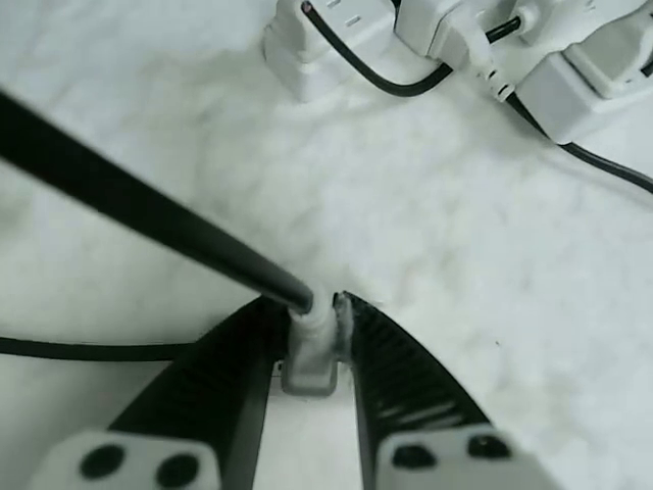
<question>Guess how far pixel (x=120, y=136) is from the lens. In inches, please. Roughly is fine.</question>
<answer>7 in.</answer>
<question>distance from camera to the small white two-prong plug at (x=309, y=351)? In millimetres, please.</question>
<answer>122 mm.</answer>
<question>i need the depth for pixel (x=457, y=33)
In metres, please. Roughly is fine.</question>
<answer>0.18 m.</answer>
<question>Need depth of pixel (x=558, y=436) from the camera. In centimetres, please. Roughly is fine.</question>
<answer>15 cm.</answer>
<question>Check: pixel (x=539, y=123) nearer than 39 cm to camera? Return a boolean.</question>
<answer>True</answer>
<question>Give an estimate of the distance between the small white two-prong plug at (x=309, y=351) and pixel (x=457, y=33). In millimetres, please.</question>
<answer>138 mm.</answer>
